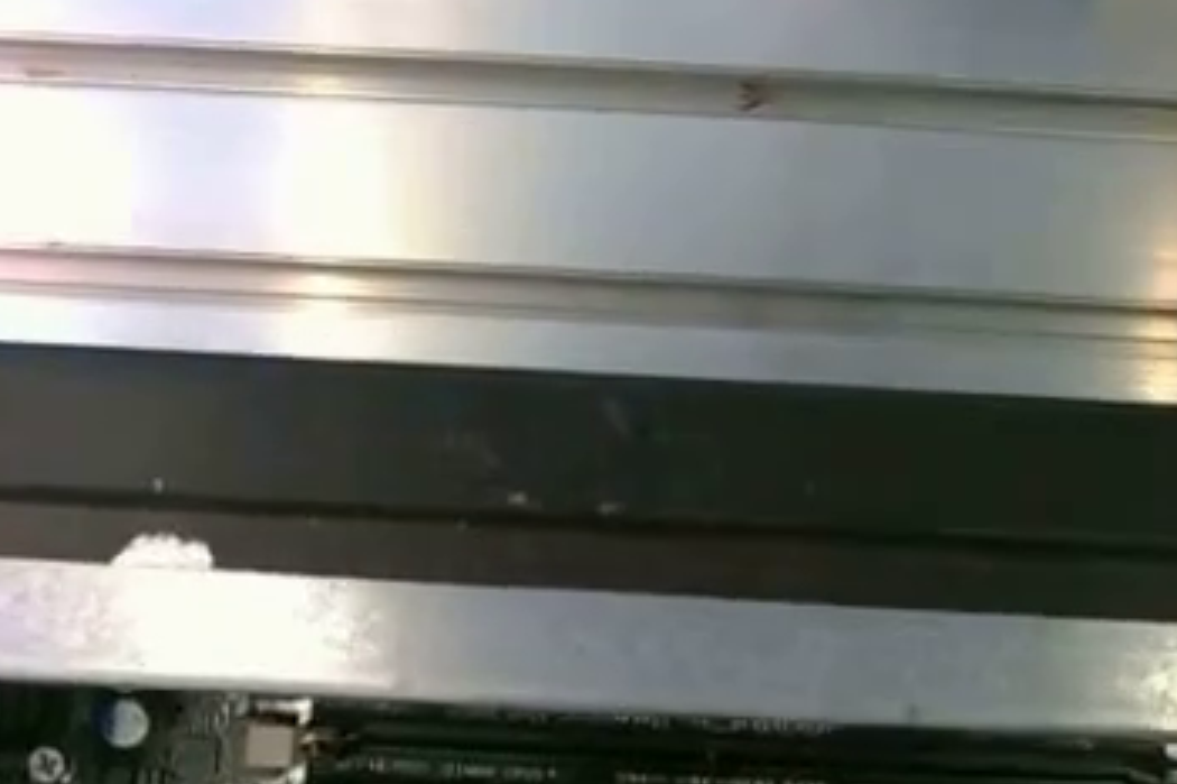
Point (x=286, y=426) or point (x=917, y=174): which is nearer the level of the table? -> Point (x=917, y=174).
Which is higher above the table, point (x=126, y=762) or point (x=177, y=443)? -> Point (x=177, y=443).
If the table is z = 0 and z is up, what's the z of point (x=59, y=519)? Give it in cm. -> Roughly 17.8 cm.
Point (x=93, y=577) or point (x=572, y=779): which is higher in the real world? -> Point (x=93, y=577).
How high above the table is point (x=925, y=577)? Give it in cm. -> Roughly 17.8 cm.
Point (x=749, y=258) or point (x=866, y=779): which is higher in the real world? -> Point (x=866, y=779).
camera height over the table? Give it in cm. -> Roughly 25.2 cm.
